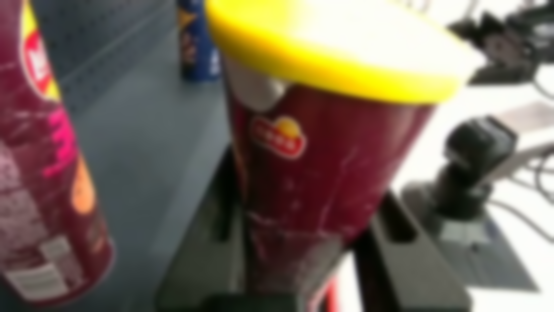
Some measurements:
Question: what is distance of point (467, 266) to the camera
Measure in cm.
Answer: 46.2 centimeters

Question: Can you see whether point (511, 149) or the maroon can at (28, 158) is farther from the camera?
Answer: point (511, 149)

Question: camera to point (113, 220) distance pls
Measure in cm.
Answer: 26.4 centimeters

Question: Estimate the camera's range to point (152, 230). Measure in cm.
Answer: 26.1 centimeters

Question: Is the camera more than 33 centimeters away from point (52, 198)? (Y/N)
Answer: N

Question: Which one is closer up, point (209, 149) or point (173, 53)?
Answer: point (209, 149)

